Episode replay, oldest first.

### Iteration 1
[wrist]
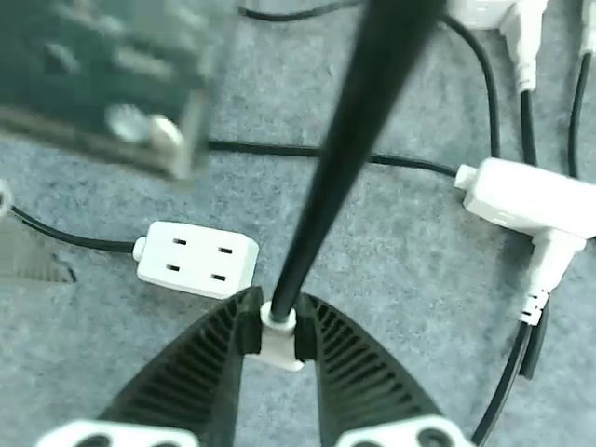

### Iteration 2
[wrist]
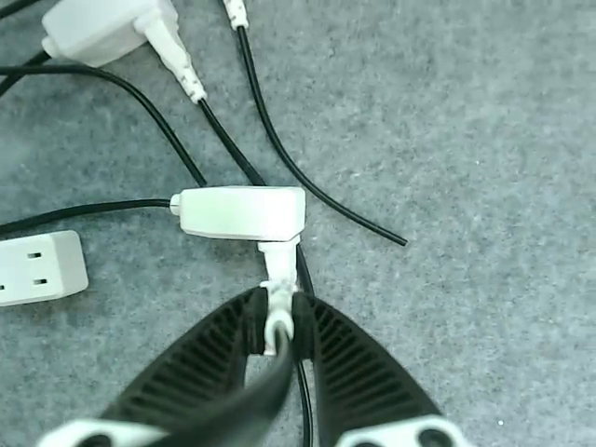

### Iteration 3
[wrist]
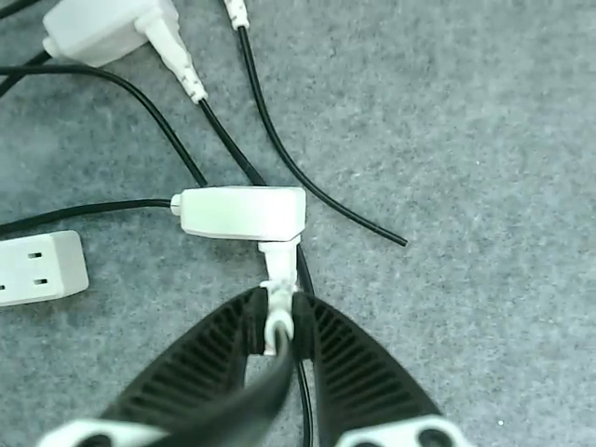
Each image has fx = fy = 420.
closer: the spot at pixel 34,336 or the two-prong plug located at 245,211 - the two-prong plug located at 245,211
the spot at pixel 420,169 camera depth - 19.0 cm
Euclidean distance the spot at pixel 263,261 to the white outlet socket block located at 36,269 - 9.8 cm
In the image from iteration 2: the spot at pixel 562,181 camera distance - 18.6 cm
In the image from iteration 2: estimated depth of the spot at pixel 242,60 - 19.3 cm
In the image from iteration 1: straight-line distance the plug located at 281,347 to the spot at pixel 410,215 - 9.7 cm
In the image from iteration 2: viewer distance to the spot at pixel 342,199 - 19.3 cm
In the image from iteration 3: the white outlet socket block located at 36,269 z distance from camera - 18.3 cm
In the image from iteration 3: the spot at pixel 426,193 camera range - 19.0 cm
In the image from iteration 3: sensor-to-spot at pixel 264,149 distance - 19.4 cm
